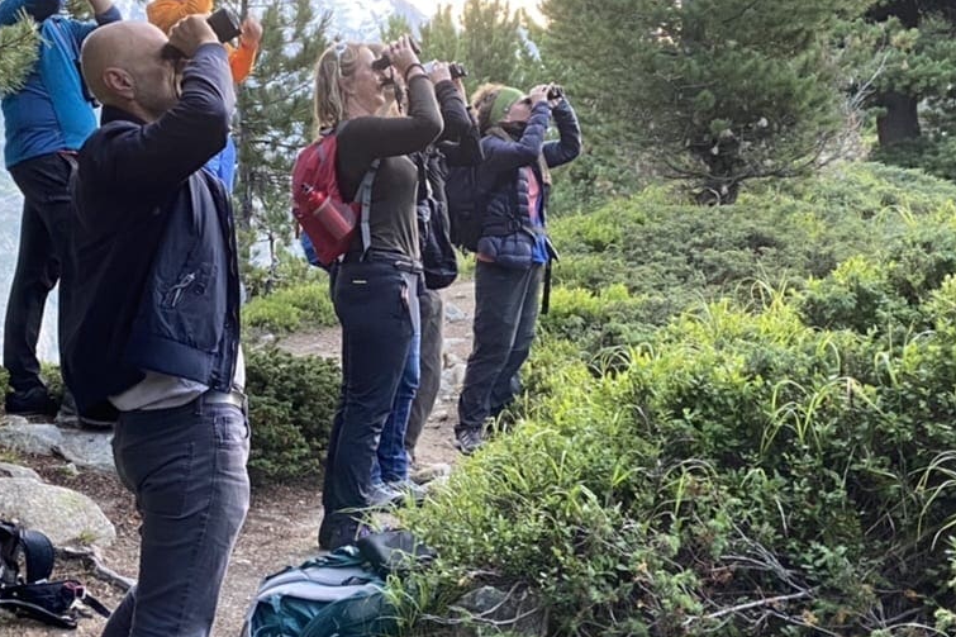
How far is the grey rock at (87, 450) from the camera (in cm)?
577.3
